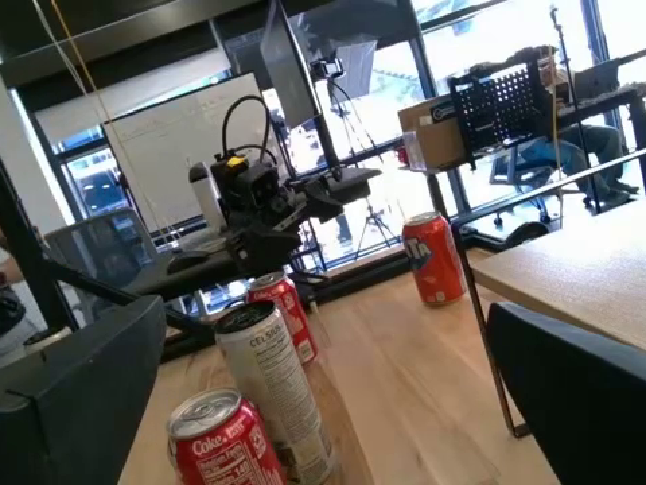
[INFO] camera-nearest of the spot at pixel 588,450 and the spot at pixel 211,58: The spot at pixel 588,450
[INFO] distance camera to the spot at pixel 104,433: 0.08 metres
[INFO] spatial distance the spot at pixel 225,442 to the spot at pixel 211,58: 3.64 metres
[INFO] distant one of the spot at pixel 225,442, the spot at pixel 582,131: The spot at pixel 582,131
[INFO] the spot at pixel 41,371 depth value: 0.06 metres
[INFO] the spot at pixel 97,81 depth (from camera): 3.34 metres
